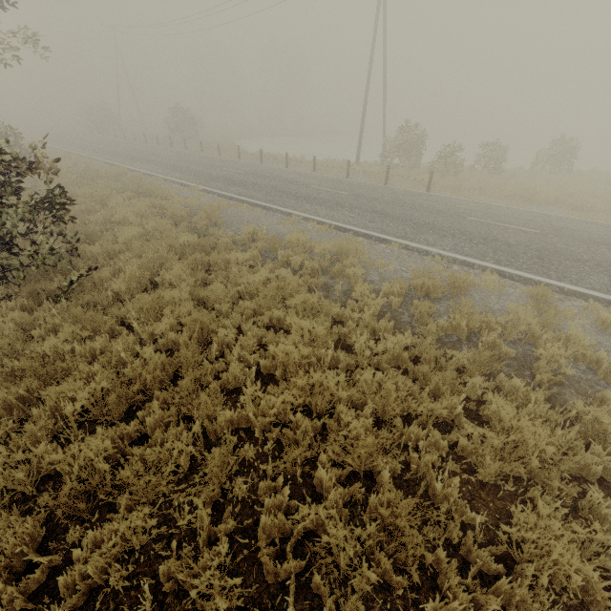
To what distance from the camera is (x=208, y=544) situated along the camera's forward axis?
301 centimetres

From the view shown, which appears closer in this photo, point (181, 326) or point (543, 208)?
point (181, 326)

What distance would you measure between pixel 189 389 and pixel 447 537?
329cm

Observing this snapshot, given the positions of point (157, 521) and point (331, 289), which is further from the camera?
point (331, 289)

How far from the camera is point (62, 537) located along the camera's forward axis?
3.03 meters

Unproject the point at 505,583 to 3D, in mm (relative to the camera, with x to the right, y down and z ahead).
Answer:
(1697, 2361, 2592)

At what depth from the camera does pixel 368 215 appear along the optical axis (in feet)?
36.9

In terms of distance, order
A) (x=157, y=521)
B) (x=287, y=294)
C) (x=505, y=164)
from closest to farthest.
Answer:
1. (x=157, y=521)
2. (x=287, y=294)
3. (x=505, y=164)

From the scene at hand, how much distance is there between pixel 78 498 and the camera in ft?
10.9

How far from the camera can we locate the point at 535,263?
26.2ft

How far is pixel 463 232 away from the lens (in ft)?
32.2

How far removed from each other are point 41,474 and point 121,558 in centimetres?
141

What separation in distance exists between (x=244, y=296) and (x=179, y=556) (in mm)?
4666

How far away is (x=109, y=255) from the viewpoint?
8086 mm

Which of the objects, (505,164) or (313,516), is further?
(505,164)

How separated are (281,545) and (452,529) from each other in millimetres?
1671

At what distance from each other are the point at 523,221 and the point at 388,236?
5491 millimetres

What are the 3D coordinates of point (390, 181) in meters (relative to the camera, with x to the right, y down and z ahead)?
(4.87, -7.04, 17.41)

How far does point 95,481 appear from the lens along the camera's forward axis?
3.44 meters

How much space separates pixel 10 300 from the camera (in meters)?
6.45

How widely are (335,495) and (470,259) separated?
7347mm

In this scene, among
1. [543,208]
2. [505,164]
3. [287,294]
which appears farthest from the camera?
[505,164]
